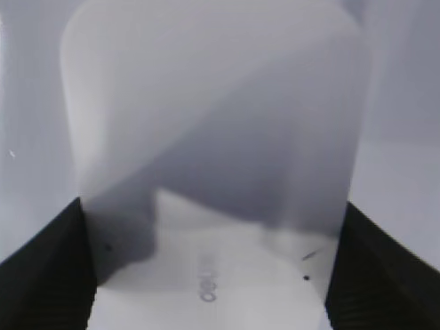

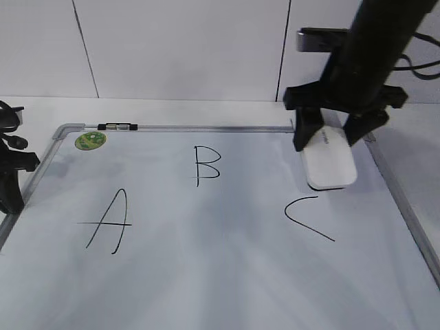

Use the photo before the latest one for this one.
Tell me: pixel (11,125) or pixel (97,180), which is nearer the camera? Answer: pixel (97,180)
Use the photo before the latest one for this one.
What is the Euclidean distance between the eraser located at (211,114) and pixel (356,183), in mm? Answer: 166
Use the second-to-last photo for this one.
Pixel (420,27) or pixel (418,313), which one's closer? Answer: pixel (418,313)
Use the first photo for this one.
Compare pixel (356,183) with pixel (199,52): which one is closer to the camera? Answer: pixel (199,52)
